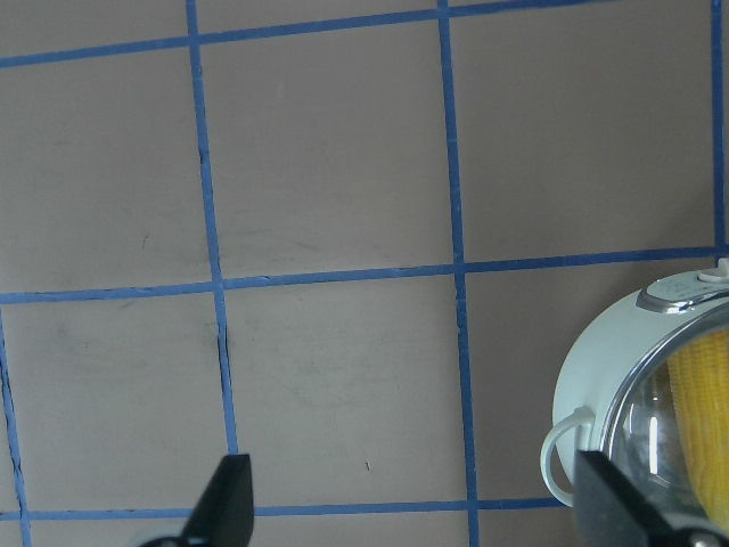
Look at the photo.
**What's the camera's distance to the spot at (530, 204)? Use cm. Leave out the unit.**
49.8

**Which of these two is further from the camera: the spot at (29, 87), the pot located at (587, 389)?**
spot at (29, 87)

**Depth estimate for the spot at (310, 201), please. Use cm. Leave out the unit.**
51.4

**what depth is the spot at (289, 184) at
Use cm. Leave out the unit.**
51.4

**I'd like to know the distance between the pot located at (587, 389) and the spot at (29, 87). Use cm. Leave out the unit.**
59.5

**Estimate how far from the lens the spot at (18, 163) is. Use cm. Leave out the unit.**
53.5

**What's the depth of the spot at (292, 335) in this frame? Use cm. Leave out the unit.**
52.7

